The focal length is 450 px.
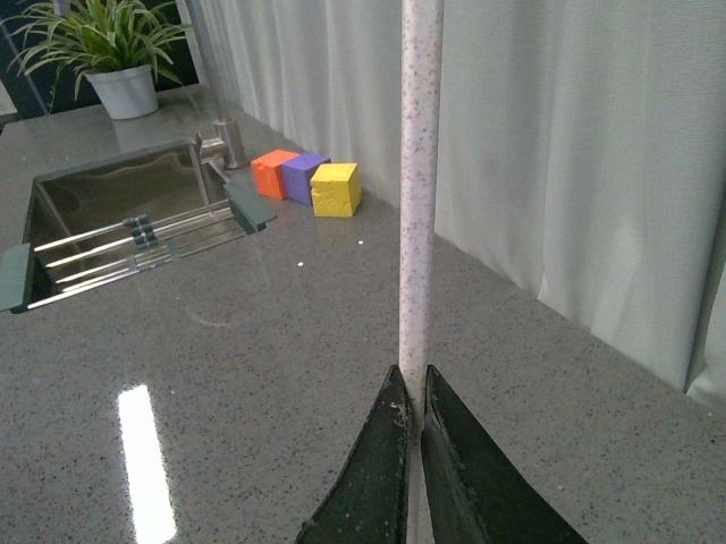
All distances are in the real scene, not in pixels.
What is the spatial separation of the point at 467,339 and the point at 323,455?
176mm

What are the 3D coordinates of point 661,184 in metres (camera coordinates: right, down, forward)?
(0.211, -0.066, 0.316)

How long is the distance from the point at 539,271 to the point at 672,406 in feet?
0.563

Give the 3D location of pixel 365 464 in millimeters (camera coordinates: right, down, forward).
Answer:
(0, 29, 69)

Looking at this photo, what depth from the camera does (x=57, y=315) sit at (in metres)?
0.546

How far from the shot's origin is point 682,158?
0.974 feet

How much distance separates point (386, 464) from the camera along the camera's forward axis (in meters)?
0.069

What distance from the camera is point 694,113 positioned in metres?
0.282

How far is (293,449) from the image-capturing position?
34.9cm

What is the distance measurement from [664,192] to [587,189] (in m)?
0.078

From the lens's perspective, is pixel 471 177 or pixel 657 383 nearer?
pixel 657 383

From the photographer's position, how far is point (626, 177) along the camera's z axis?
1.164 feet

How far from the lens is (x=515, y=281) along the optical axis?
50.0 centimetres

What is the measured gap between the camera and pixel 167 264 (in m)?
0.616

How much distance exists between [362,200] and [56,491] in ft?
1.695

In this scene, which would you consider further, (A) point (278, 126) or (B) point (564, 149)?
(A) point (278, 126)

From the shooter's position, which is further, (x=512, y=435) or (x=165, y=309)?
(x=165, y=309)

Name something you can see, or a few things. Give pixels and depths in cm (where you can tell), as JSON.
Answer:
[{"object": "sink", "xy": [115, 214]}, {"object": "potted plant", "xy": [115, 51], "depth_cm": 106.0}]
